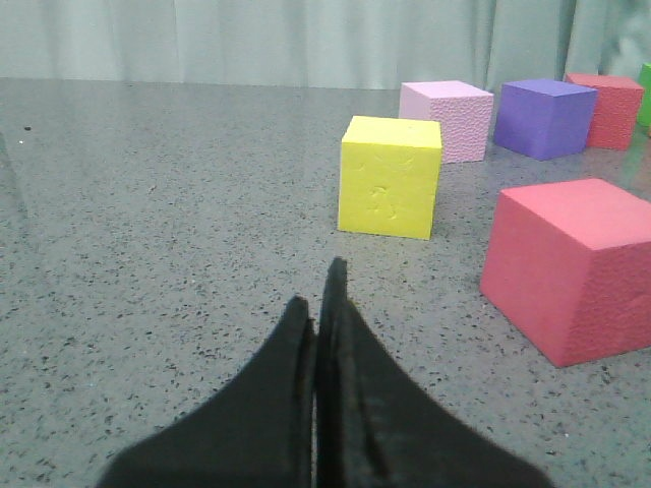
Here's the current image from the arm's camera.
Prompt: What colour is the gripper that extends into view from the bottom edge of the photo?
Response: The gripper is black.

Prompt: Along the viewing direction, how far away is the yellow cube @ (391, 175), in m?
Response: 0.304 m

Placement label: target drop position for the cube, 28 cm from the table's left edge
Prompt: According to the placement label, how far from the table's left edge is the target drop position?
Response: The target drop position is 28 cm from the table's left edge.

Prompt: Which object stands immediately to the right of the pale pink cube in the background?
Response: A purple cube stands immediately to the right of the pale pink cube.

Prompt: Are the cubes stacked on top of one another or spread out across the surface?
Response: Spread out across the surface

